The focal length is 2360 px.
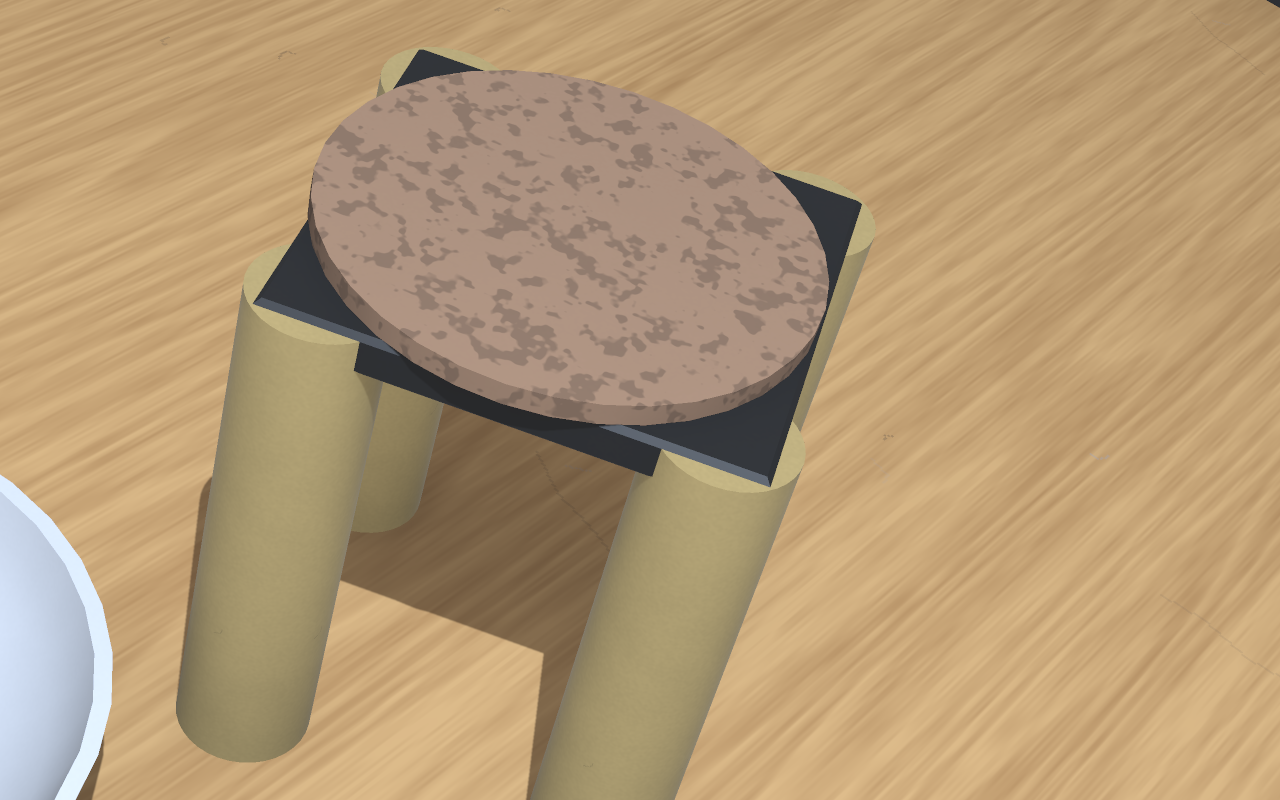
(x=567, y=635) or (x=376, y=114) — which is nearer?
(x=376, y=114)

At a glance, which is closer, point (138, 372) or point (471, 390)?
point (471, 390)

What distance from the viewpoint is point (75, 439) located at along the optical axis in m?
0.474

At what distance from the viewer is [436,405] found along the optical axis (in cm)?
45.9

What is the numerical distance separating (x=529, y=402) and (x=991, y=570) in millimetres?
183

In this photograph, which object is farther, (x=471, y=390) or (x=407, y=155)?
(x=407, y=155)

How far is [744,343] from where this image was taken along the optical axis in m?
0.375

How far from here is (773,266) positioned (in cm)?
39.2

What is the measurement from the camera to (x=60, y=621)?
40.6 cm

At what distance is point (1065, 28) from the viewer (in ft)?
2.271

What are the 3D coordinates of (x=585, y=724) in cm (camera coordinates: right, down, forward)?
(-0.9, 5.5, 39.8)

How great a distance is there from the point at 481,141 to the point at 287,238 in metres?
0.148

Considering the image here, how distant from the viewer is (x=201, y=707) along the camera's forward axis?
1.372 feet

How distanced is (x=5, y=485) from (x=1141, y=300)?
11.91 inches

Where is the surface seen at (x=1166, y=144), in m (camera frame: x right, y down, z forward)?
(0.147, -0.071, 0.657)

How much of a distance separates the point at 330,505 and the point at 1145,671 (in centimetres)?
19.7

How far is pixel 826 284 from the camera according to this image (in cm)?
39.2
